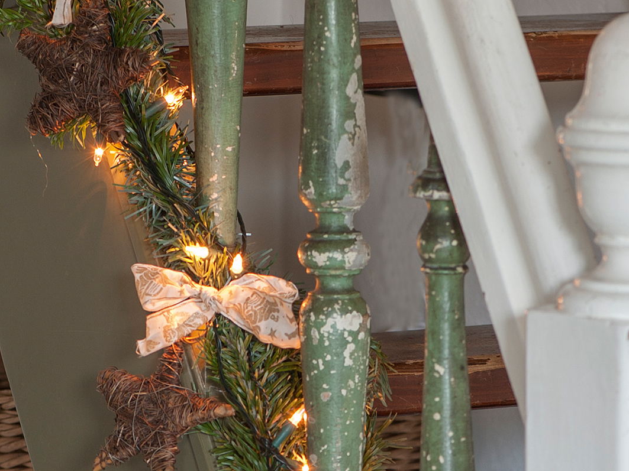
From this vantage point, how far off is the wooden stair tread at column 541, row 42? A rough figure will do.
About 2.2 metres

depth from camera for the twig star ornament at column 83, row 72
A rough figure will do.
About 1.9 metres

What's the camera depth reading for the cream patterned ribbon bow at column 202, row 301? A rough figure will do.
About 1.9 metres

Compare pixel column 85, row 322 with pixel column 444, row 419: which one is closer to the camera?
Pixel column 444, row 419

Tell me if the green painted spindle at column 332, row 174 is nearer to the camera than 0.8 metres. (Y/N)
N

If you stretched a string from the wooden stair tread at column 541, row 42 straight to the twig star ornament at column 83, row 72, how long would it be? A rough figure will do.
About 0.4 metres

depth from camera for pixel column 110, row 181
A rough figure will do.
About 2.0 metres

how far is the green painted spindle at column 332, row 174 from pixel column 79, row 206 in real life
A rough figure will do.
About 0.3 metres

